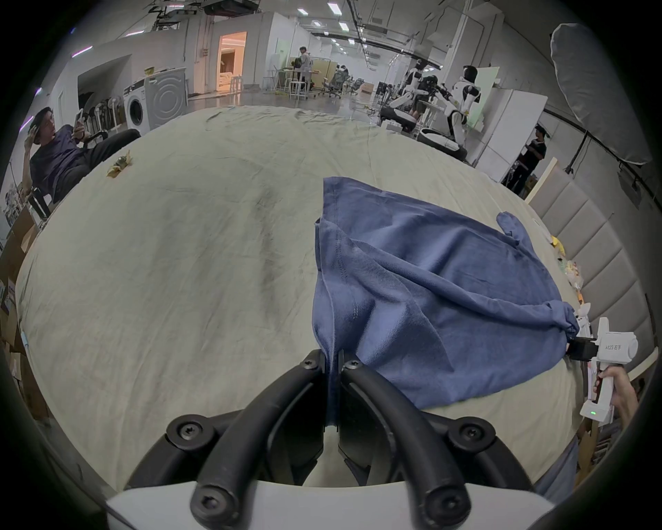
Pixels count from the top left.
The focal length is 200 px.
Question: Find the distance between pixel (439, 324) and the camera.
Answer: Roughly 17.9 cm from the viewpoint.

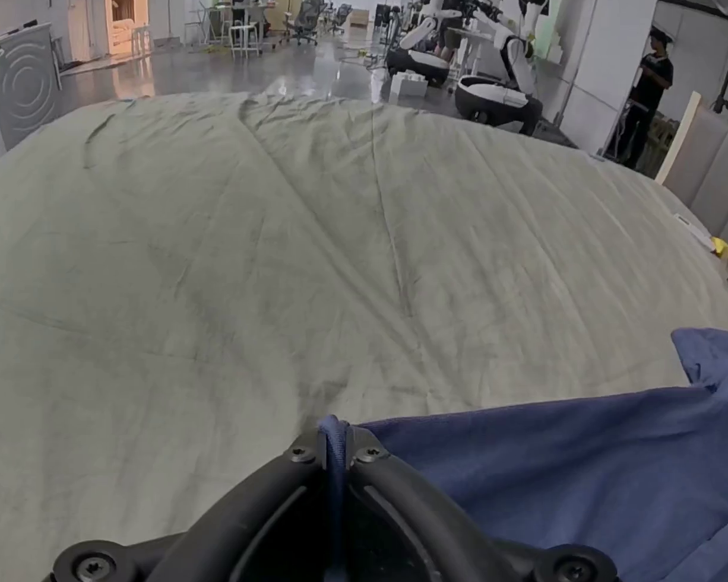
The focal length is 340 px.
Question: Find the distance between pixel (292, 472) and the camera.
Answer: Roughly 7.9 cm from the viewpoint.

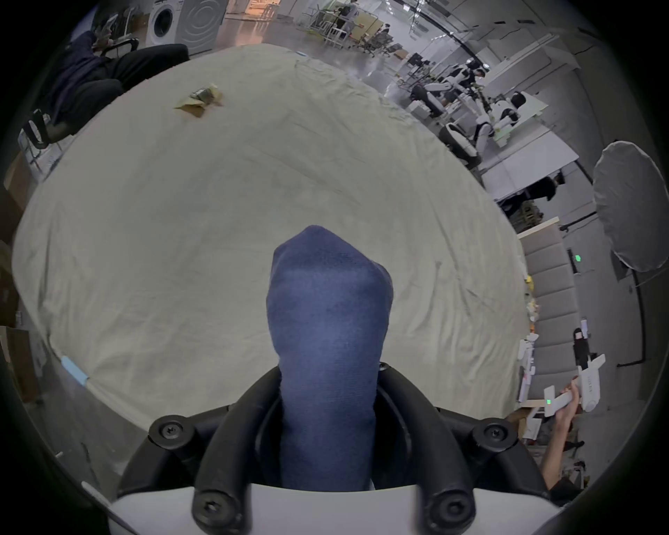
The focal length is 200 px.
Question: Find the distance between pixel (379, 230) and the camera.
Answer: Roughly 27.9 cm from the viewpoint.

